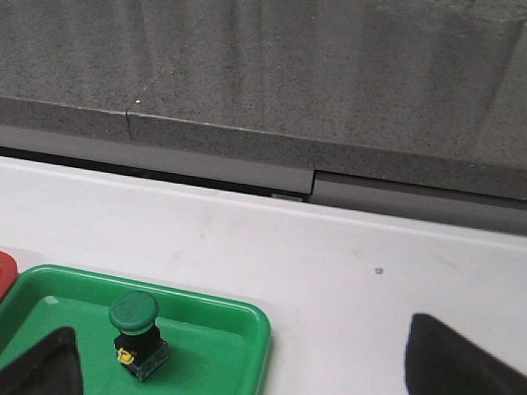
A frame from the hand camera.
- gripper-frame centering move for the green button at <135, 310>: 0.085 meters to the left; 0.126 meters down.
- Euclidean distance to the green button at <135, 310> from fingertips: 0.280 meters.
